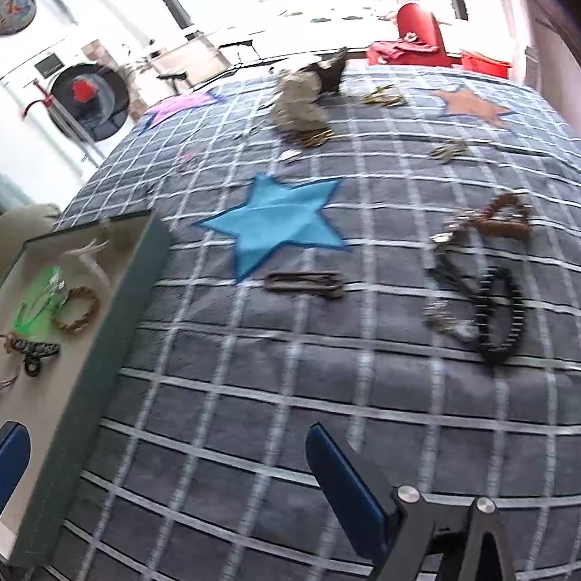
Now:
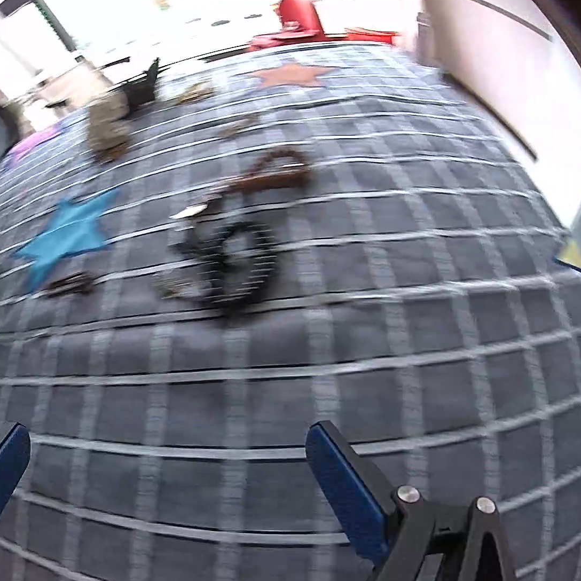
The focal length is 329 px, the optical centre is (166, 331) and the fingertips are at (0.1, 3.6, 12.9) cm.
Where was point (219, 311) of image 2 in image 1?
[481, 356]
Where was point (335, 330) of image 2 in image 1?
[558, 394]
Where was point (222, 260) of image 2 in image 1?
[488, 304]
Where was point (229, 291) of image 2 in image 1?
[496, 339]
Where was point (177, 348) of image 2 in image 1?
[451, 389]
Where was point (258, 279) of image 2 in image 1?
[516, 332]
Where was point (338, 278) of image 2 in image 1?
[559, 345]
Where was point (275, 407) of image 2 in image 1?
[522, 460]
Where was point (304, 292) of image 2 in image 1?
[542, 354]
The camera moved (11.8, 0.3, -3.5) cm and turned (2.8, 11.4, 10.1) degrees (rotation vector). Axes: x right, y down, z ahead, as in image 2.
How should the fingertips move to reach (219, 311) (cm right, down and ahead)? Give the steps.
Match in image 1: (481, 356)
Lens distortion: too large to triangulate
Estimated depth ≈ 18.1 cm
Right of the camera = (x − centre x) × depth / focal length = (219 − 166) × 18.1 / 329 = 2.9 cm
Down from the camera = (y − centre y) × depth / focal length = (311 − 331) × 18.1 / 329 = -1.1 cm
Offset = (right, down, depth) − fingertips = (2.9, -1.1, 18.1) − (0.1, 3.6, 12.9) = (2.8, -4.7, 5.2) cm
Would closing now pinch that exact spot? no
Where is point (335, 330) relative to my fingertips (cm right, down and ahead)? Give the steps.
Match in image 1: (558, 394)
Lens distortion: too large to triangulate
Estimated depth ≈ 14.9 cm
Right of the camera ≈ 8.4 cm
Down from the camera ≈ -0.1 cm
Offset = (right, down, depth) − fingertips = (8.4, -0.1, 14.9) − (0.1, 3.6, 12.9) = (8.3, -3.7, 2.0) cm
Would closing now pinch that exact spot? no
